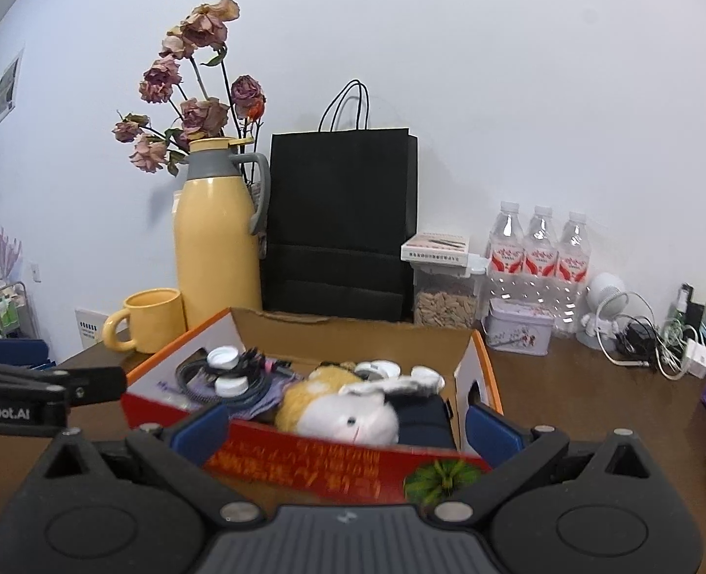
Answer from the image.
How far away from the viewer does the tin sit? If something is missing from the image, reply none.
51.4 cm
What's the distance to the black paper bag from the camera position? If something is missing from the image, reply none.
59.2 cm
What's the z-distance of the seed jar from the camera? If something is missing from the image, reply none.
54.9 cm
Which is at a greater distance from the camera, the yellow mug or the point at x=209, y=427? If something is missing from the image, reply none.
The yellow mug
